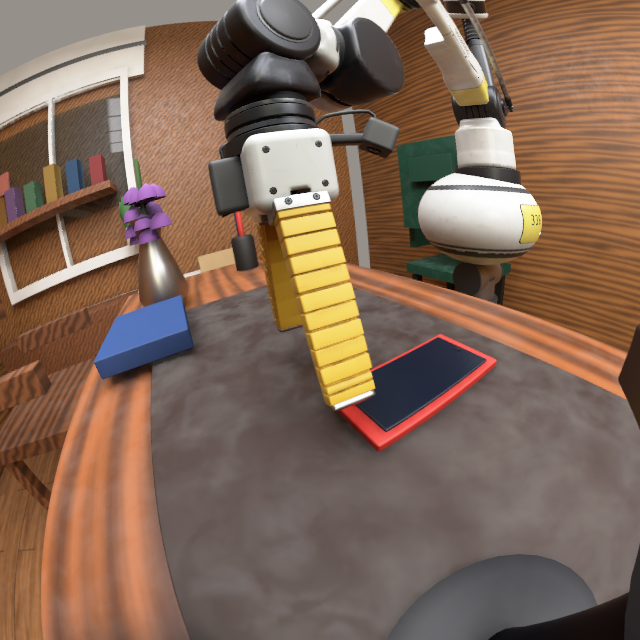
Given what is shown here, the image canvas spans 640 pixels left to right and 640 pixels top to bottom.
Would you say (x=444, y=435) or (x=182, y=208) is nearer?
(x=444, y=435)

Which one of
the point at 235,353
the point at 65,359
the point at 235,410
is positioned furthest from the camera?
the point at 65,359

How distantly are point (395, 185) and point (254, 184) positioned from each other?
2605mm

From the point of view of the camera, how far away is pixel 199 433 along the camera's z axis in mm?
203

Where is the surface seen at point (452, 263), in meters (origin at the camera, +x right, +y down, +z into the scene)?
(0.836, -0.356, 1.605)

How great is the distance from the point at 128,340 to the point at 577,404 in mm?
505

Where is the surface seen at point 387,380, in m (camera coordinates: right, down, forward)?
(0.056, 0.050, 0.224)

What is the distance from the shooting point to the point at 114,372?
289mm

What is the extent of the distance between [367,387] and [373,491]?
0.213 ft

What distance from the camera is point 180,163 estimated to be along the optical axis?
167.5cm

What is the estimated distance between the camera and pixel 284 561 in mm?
106

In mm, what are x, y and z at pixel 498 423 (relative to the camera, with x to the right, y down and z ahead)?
(132, 77, 168)

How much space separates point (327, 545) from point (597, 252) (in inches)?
76.34

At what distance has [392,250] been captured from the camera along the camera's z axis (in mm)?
2692

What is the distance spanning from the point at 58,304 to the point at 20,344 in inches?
45.66

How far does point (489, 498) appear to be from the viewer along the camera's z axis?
11.8 cm

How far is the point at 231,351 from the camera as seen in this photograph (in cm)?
32.9

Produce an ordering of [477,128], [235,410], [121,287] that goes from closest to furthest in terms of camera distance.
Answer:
[235,410]
[477,128]
[121,287]

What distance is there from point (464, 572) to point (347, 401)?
0.389ft

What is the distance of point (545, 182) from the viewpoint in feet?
3.887

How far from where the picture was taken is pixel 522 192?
18.28 inches

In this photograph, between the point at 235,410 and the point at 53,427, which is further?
the point at 53,427
